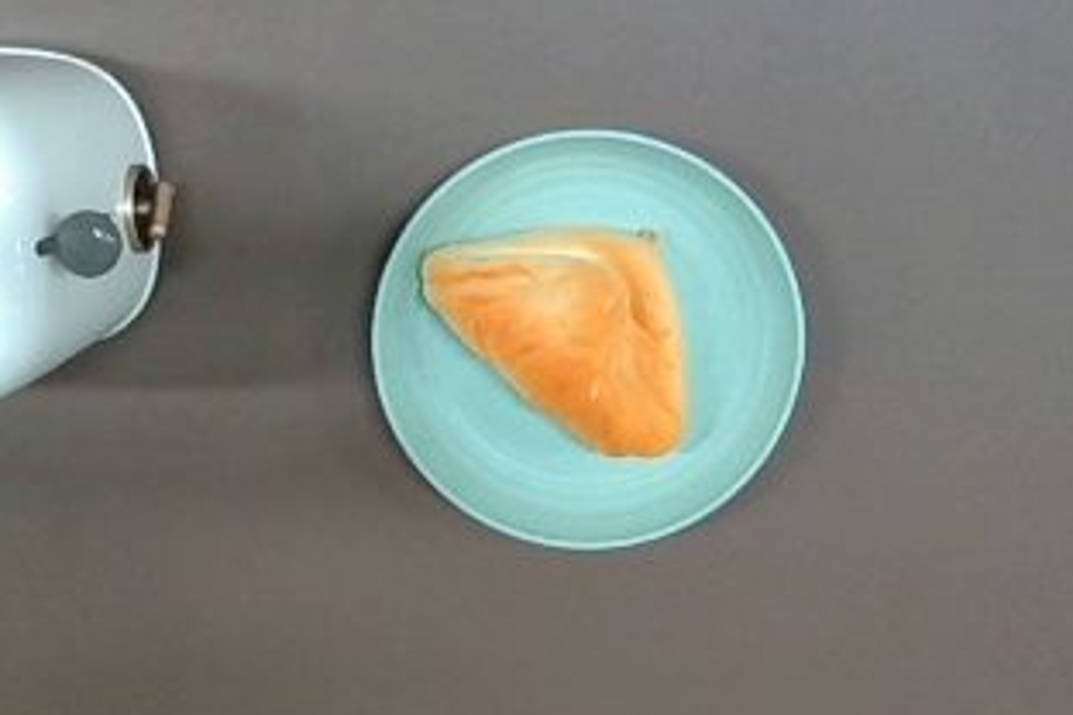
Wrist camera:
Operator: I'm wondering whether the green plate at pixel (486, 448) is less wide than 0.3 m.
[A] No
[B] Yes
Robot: [B]
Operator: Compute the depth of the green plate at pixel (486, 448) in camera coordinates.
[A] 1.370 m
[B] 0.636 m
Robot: [B]
